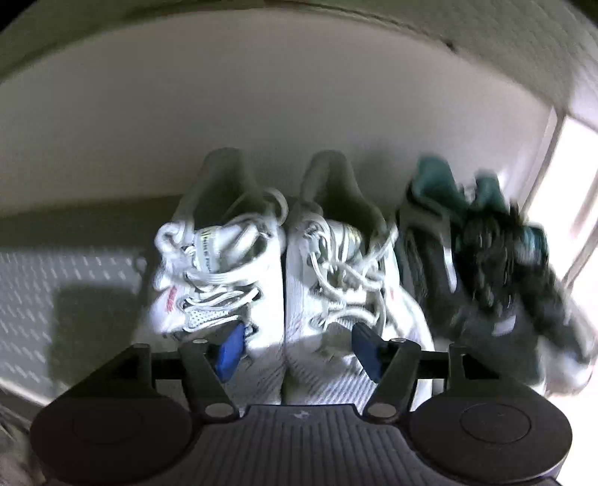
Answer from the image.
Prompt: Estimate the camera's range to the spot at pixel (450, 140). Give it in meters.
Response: 0.351

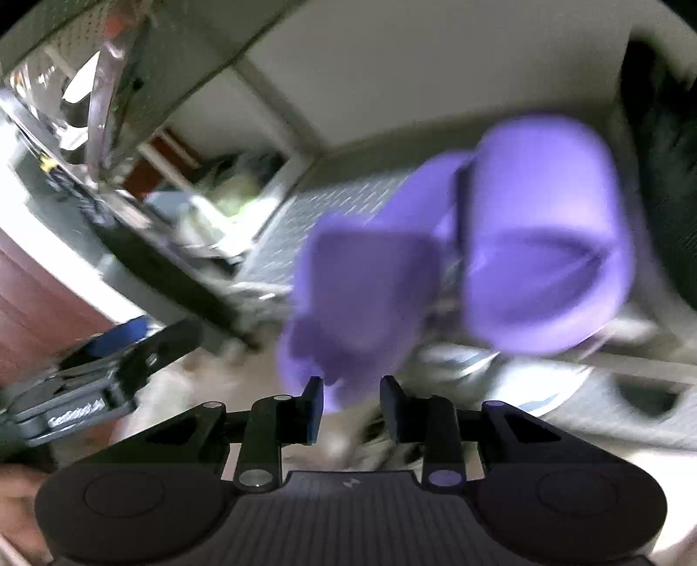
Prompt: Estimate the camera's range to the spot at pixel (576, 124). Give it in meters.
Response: 0.233

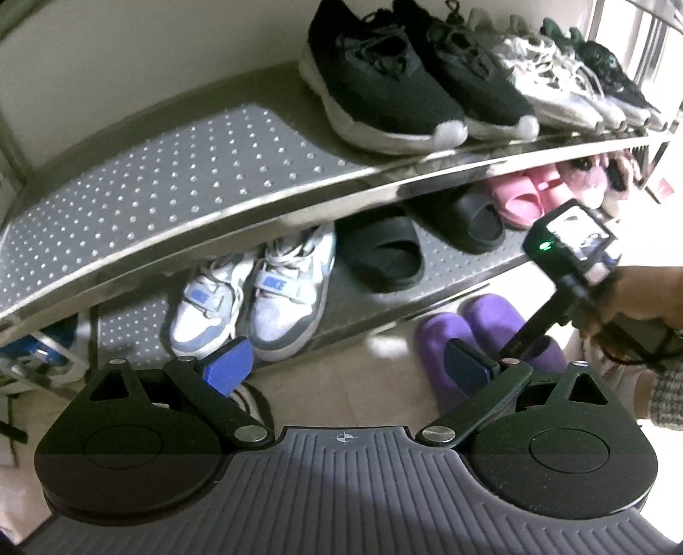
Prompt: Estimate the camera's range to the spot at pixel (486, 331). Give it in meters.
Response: 0.456

